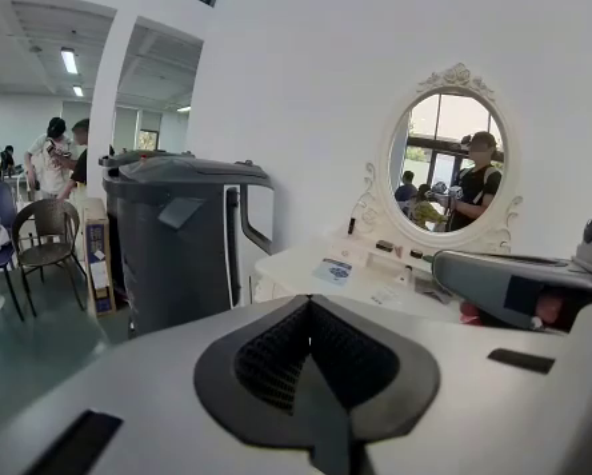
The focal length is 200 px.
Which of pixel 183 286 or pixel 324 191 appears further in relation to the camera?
pixel 324 191

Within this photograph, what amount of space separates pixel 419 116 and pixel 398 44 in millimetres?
343

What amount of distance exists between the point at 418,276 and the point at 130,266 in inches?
42.51

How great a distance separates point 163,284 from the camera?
0.63m

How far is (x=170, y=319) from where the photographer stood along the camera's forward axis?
2.222 ft

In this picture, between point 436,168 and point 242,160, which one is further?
point 242,160

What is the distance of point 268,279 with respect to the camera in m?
0.69

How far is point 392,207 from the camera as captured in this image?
29.89 inches

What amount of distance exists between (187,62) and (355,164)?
320.4 cm

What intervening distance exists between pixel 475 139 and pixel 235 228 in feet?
3.27

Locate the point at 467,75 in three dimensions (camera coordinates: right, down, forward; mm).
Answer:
(627, -563, 434)

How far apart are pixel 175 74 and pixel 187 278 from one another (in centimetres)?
388.3

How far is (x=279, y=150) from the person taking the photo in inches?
41.65

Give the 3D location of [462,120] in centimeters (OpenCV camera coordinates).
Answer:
(63.2, -41.9, 53.6)

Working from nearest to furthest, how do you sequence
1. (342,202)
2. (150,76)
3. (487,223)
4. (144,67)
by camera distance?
(487,223) < (342,202) < (144,67) < (150,76)

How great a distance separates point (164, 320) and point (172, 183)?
497mm

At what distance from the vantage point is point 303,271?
701 mm

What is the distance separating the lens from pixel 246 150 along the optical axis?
1234 millimetres

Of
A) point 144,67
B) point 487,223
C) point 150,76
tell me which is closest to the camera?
point 487,223

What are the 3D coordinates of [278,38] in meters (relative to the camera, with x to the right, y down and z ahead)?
(-0.137, -1.246, 0.895)

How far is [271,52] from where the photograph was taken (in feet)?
3.12

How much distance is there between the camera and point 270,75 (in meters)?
0.99

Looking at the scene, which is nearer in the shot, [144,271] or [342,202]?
[144,271]
